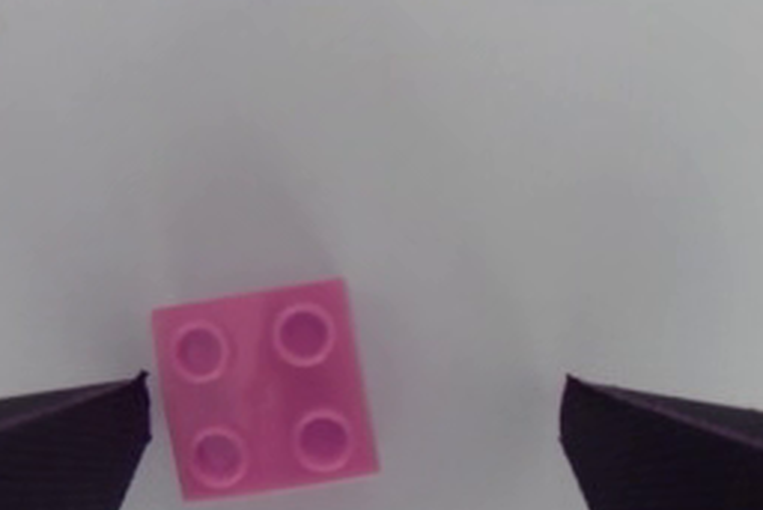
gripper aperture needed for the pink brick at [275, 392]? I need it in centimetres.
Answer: 3.1 cm.
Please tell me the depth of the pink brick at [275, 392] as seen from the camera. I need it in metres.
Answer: 0.101 m.
